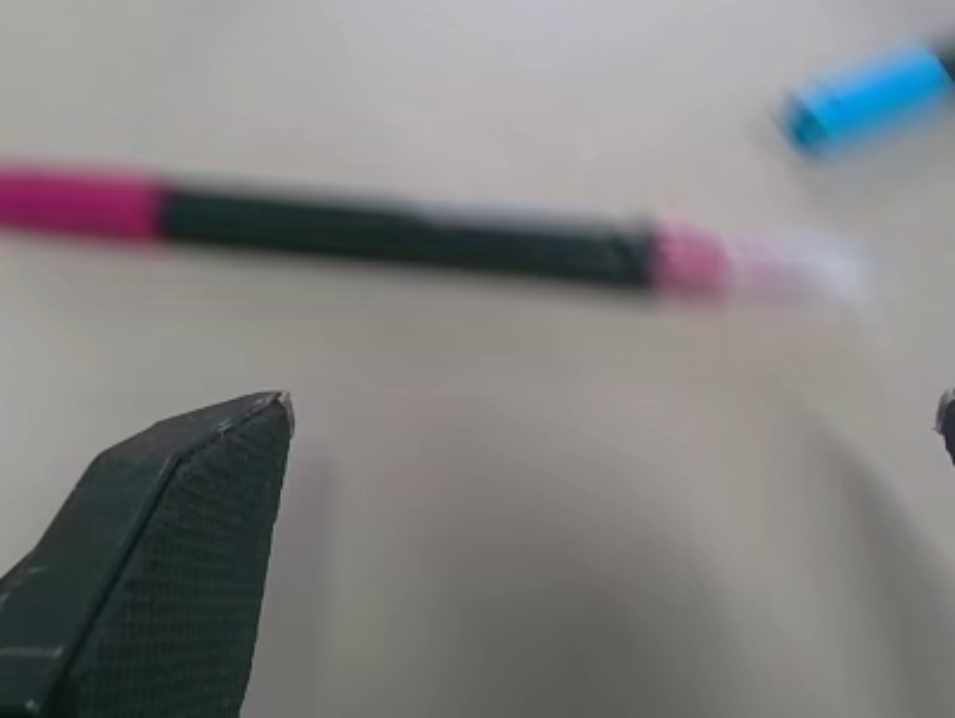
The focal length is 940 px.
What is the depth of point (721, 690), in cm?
10.6
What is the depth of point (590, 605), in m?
0.112
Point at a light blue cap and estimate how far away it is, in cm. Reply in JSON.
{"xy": [877, 96], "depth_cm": 17.4}
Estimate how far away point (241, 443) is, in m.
0.087
